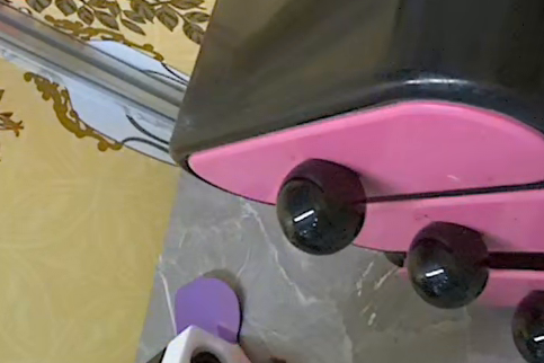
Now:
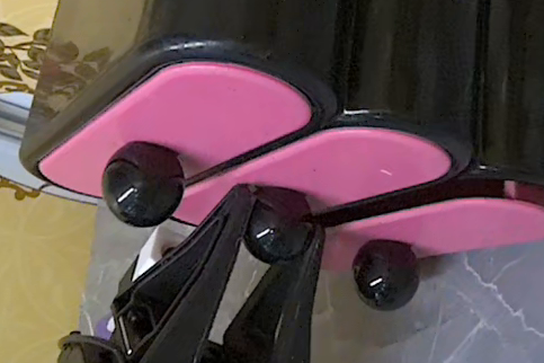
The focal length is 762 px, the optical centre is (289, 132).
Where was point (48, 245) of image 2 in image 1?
[127, 200]
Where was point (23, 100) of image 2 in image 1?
[121, 55]
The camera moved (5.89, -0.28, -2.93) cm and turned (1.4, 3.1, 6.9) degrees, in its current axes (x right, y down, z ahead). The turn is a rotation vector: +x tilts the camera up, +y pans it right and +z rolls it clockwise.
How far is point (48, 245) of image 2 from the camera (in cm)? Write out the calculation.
Match in image 1: (127, 200)
Lens distortion: small, but non-square pixels can throw off triangulation
Estimated depth ≈ 88.9 cm
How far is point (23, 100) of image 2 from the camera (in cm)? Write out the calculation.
Match in image 1: (121, 55)
Lens distortion: small, but non-square pixels can throw off triangulation
Estimated depth ≈ 88.9 cm
